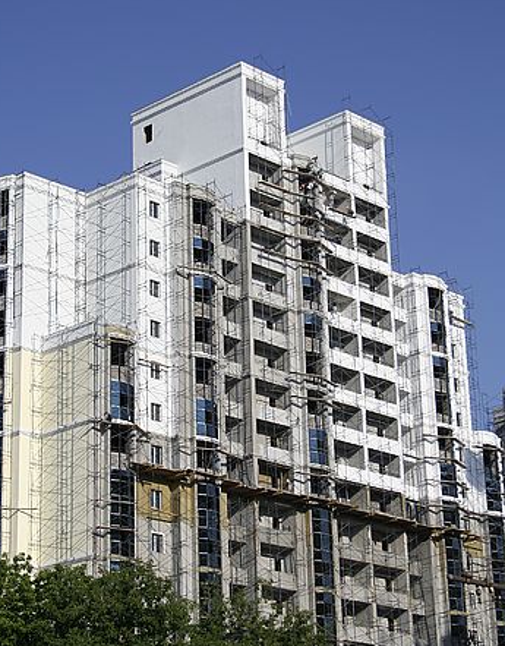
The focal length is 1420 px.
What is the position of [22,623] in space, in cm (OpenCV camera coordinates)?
(-831, 1085, 5168)

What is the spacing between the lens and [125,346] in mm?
78790

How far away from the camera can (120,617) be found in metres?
53.7

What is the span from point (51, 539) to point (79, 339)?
36.4 ft

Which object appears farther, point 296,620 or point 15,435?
point 15,435

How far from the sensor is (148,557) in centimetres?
7662

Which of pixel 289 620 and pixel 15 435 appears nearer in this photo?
pixel 289 620

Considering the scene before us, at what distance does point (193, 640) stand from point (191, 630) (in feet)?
3.36

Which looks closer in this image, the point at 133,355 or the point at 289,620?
the point at 289,620

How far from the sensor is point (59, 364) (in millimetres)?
79683

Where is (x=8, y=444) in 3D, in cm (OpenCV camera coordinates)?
(-1332, 662, 7768)

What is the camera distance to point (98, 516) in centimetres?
7480

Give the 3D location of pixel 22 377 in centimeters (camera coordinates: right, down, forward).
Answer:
(-1279, 301, 7929)

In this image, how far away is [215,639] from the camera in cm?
5299

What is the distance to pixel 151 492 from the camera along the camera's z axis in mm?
78491

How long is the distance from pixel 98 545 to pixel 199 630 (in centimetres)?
2058

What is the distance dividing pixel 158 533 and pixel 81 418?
25.1 ft

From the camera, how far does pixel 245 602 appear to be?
57720 millimetres

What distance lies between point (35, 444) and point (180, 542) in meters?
9.65

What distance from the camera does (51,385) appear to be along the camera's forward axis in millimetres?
79652

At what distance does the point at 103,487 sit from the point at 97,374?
6371 mm
